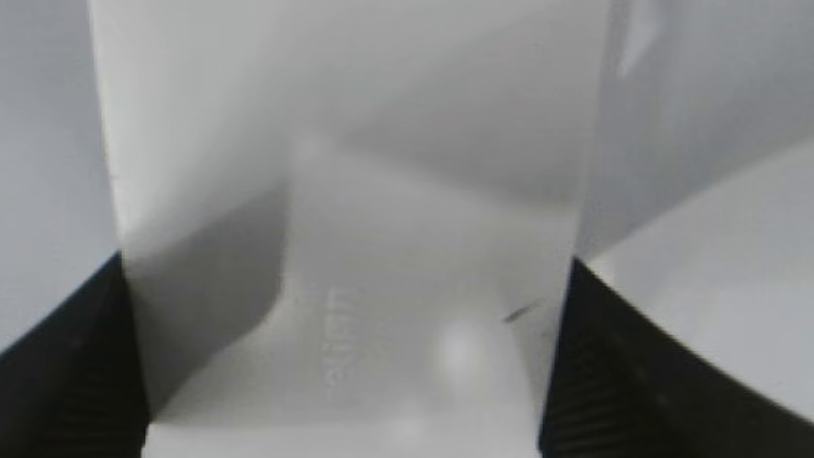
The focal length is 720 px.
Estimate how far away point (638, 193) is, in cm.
11.2
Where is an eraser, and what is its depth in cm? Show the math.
Pixel: (345, 107)
Edges: (110, 176), (580, 176)
Size in pixels = 580 - 110 = 470 px
Real size ~ 6.4 cm
Distance from the camera = focal length * real size / size in pixels = 720 * 6.4 / 470 = 9.8 cm
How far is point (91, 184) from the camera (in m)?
0.126
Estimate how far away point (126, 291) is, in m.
0.101
